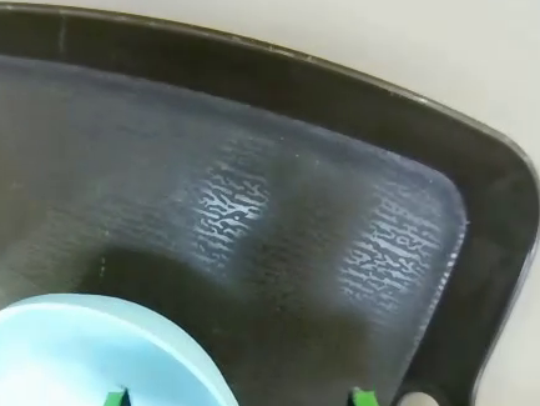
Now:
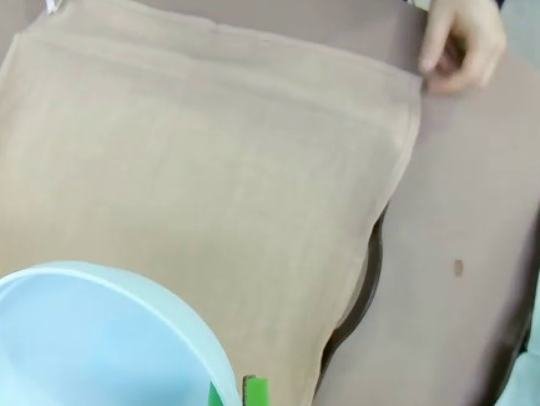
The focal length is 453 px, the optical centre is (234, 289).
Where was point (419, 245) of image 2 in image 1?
[530, 378]
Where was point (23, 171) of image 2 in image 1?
out of view
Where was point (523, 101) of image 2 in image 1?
out of view
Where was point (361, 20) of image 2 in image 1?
out of view
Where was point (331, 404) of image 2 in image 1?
out of view
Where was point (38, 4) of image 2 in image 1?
out of view
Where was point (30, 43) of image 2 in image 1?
out of view
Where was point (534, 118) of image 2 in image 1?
out of view
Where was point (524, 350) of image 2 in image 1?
out of view
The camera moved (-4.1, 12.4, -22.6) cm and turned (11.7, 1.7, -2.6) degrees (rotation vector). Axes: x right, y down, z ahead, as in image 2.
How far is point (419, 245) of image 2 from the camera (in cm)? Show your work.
In image 1: (530, 378)
Lens distortion: too large to triangulate
Depth by eye ≈ 39.5 cm
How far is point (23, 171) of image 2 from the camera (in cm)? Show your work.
In image 1: out of view, so can't triangulate
Depth by eye ≈ 41.3 cm
